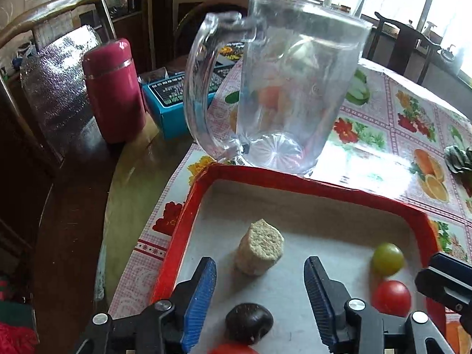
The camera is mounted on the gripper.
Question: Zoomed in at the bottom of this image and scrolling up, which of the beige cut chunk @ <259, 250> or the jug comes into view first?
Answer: the beige cut chunk

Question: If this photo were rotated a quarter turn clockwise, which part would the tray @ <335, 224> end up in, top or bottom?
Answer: bottom

